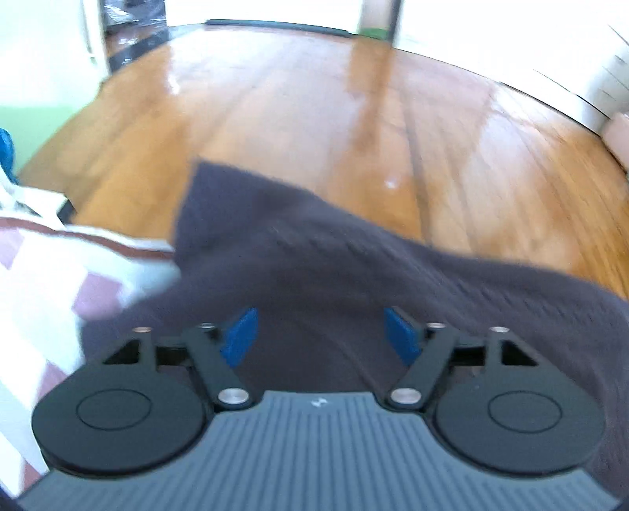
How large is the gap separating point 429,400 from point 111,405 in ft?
0.251

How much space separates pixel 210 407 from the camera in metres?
0.060

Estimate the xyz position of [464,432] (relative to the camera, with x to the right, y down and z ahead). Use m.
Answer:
(0.029, 0.035, 0.047)

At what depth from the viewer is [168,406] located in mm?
53

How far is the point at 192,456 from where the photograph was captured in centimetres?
4.1

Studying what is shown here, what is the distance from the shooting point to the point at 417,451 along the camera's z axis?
4.5 centimetres

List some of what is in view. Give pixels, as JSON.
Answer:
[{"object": "dark cloth", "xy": [315, 252]}]

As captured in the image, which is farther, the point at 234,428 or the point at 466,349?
the point at 466,349

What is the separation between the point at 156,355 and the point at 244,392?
0.039m

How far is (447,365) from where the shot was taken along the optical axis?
81mm

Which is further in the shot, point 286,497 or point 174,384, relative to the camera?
point 174,384

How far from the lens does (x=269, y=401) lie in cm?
6.1

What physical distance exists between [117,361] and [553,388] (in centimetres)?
12.8

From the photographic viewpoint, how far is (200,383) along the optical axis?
2.74 inches

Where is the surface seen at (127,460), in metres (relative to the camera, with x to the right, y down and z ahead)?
(-0.037, 0.038, 0.036)

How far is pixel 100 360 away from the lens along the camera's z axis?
0.222ft

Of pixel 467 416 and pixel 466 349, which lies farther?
pixel 466 349

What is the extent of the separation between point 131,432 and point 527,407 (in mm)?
87
